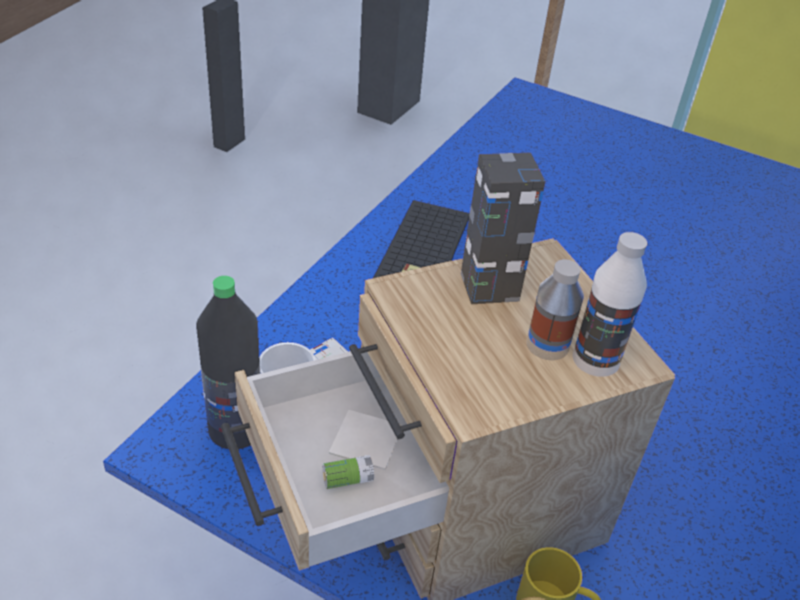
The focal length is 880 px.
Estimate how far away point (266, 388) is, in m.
1.190
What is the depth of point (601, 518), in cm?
124.4
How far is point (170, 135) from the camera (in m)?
3.589
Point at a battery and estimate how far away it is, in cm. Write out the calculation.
Pixel: (348, 472)
Opposite edges: (323, 476), (372, 467)
Span in the image = √((372 - 323)² + (476 - 467)²) = 50 px
Actual span ≈ 6.3 cm
Distance = focal length · actual span / span in the image = 880 · 6.3 / 50 = 110.9 cm
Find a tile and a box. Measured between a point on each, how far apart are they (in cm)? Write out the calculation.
Tile: pixel (364, 439), depth ≈ 117.8 cm
Box: pixel (501, 226), depth ≈ 106.4 cm
Gap in the image plane ≈ 32.5 cm
Depth gap = 117.8 - 106.4 = 11.4 cm
Total distance = √(gap in the image plane² + depth gap²) = √(32.5² + 11.4²) = 34.4 cm
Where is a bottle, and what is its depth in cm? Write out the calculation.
Pixel: (556, 312)
Opposite edges: (535, 303), (578, 315)
Span in the image = √((578 - 535)² + (315 - 303)²) = 45 px
Actual span ≈ 5.1 cm
Distance = focal length · actual span / span in the image = 880 · 5.1 / 45 = 99.7 cm
